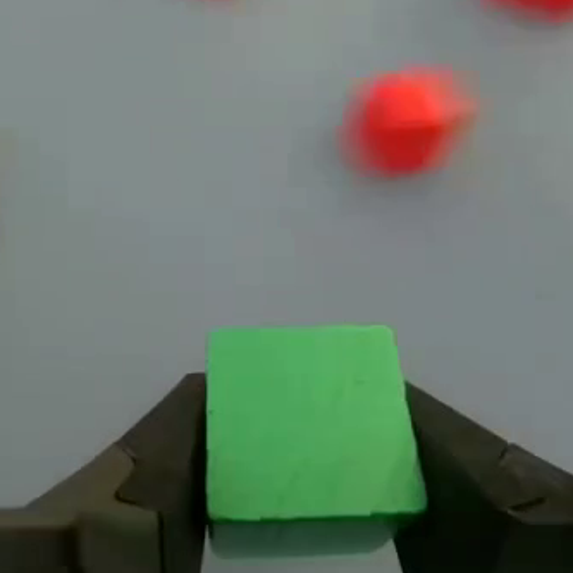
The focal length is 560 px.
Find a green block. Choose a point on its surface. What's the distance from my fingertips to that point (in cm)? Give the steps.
Where the fingertips would meet: pixel (288, 396), depth ≈ 10.9 cm
Green block: pixel (314, 424), depth ≈ 8.3 cm
Forward = object depth - fingertip depth = 8.3 - 10.9 = -2.6 cm
Right of the fingertips ≈ 0.1 cm
Down from the fingertips ≈ 0.0 cm
Total distance = √(forward² + right² + down²) = √((-2.6)² + 0.1² + 0.0²) = 2.6 cm
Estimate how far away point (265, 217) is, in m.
0.21
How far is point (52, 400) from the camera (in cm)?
15.1
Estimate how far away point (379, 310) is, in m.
0.19
